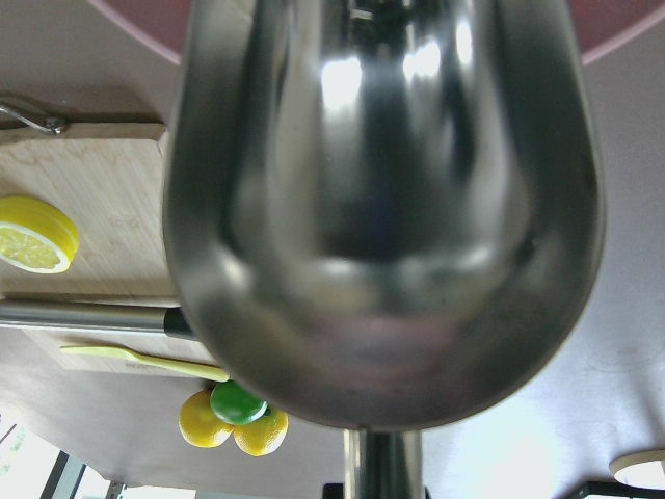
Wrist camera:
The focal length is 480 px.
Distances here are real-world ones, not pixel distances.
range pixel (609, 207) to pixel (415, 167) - 26.1 centimeters.
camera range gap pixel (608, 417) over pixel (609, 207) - 24.8 centimeters.
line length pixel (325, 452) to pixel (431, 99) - 74.5 centimeters.
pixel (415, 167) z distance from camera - 8.8 centimeters.
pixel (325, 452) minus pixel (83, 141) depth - 47.2 centimeters.
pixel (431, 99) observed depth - 9.3 centimeters.
